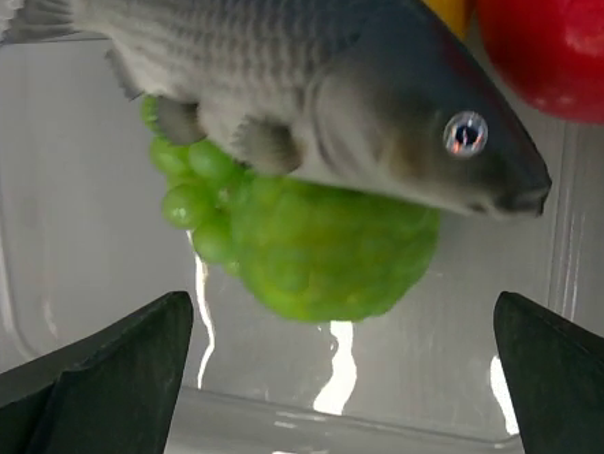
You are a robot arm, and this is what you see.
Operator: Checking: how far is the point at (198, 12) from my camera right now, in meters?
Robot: 0.146 meters, roughly.
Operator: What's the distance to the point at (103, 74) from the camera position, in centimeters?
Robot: Somewhere near 26.4 centimeters.
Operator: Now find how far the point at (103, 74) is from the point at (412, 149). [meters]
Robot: Around 0.194 meters, point to point.
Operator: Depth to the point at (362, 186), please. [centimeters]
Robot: 13.8 centimeters.
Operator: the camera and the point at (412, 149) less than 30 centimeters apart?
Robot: yes
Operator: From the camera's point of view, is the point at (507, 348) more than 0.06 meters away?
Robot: yes
